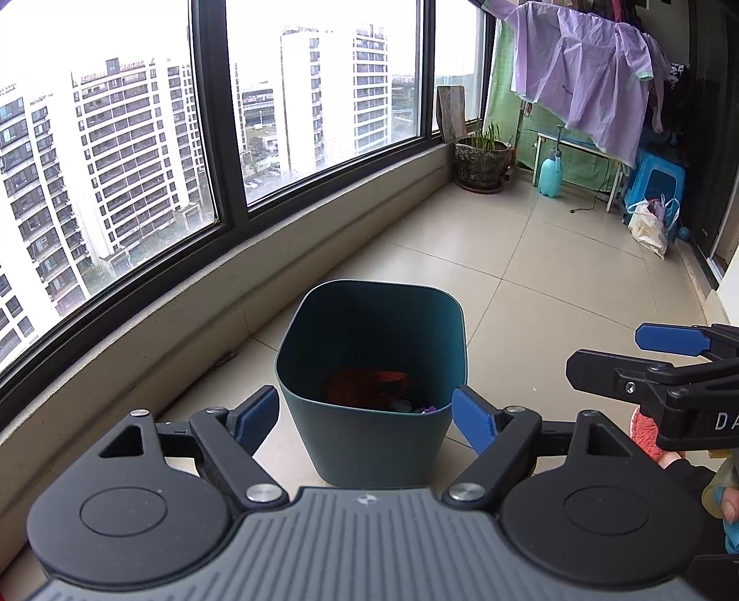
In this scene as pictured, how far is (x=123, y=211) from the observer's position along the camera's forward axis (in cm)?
54.6

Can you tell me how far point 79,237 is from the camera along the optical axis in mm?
480

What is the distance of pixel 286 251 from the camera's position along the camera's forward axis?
84.7cm

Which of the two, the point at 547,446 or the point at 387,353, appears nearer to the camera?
the point at 547,446

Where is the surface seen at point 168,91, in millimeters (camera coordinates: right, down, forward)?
(-405, -460, 496)

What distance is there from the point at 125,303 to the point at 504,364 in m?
0.819

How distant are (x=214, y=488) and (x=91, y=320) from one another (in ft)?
2.160

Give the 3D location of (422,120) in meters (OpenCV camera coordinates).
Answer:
(0.251, -0.855, 1.304)

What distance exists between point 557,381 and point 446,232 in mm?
709

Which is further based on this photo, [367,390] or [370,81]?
[370,81]

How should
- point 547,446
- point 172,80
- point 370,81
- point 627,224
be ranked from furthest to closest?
1. point 627,224
2. point 370,81
3. point 172,80
4. point 547,446

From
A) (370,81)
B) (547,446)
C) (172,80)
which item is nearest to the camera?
(547,446)

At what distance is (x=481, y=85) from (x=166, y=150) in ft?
6.016

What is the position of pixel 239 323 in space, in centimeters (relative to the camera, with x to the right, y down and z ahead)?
(-29.8, 1.8, 77.5)

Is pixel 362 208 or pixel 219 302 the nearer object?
pixel 219 302

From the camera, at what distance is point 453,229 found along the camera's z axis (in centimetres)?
122.4

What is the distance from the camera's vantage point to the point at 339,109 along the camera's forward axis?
94.1cm

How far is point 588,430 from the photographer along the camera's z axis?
76 mm

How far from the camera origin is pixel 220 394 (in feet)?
2.190

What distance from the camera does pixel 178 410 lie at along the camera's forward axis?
627 millimetres

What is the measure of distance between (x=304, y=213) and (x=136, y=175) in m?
0.456

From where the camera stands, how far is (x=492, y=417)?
0.102m

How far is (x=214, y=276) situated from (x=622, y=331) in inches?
43.31
